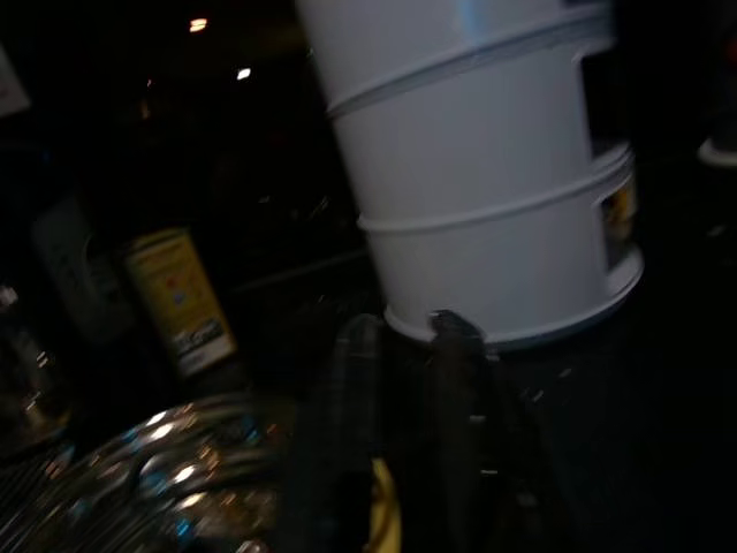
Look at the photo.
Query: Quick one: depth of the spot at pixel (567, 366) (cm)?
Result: I'd estimate 31.7 cm.
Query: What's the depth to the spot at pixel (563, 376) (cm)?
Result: It's about 30.9 cm away.
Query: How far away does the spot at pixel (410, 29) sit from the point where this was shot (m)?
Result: It's roughly 0.317 m from the lens.
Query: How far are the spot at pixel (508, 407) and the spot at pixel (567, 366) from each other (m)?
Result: They're about 0.264 m apart.
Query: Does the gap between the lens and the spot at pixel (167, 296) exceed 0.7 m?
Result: Nope.
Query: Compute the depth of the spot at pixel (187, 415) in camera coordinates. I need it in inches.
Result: Maybe 11.3 in.
